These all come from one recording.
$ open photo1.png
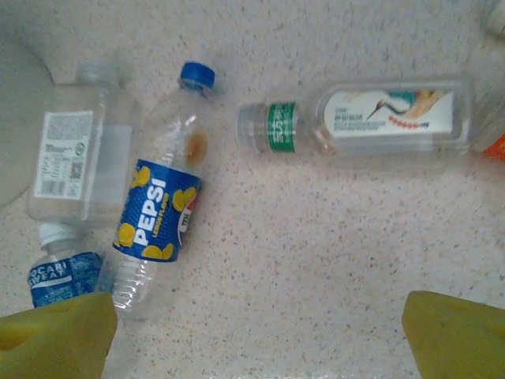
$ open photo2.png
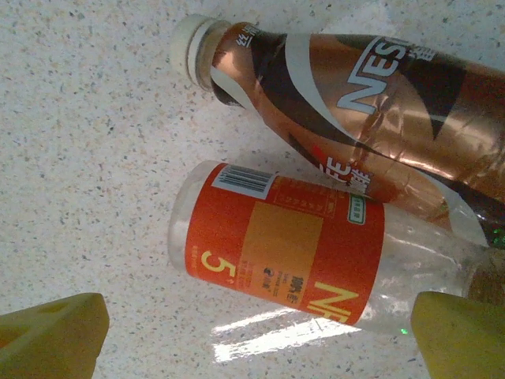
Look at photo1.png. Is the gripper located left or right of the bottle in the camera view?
Right.

